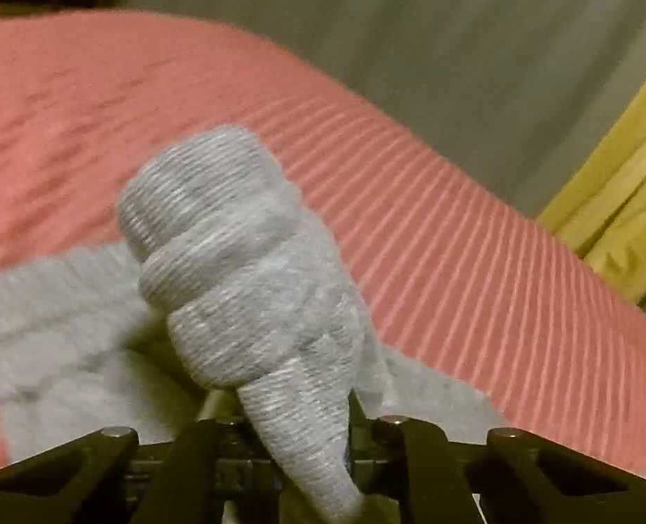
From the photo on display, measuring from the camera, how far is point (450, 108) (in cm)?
108.8

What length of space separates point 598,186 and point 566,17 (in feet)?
1.231

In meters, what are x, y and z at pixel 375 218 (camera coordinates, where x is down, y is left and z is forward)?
(-0.031, -0.038, 0.377)

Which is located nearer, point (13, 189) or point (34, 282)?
point (34, 282)

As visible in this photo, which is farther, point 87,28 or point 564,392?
point 87,28

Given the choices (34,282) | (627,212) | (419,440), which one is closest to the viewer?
(419,440)

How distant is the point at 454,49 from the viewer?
40.23 inches

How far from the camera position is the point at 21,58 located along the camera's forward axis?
13.12 inches

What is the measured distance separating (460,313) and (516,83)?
83.5cm

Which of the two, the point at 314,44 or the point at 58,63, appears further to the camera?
the point at 314,44

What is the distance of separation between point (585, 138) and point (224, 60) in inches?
32.97

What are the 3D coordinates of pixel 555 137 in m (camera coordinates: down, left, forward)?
(-0.267, -0.498, 1.015)

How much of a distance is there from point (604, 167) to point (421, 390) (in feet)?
3.164

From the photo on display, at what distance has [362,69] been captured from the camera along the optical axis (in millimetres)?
1134

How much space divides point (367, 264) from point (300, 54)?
0.987 metres

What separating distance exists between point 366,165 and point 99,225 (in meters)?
0.233

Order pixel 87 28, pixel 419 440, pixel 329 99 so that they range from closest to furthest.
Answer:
pixel 419 440 → pixel 87 28 → pixel 329 99

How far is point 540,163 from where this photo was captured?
106.0cm

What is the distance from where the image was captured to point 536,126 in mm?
1024

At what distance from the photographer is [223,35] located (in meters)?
0.515

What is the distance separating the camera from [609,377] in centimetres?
39.1

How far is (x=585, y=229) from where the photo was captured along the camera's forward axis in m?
1.085

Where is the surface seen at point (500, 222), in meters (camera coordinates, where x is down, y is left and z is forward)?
(-0.039, -0.172, 0.484)
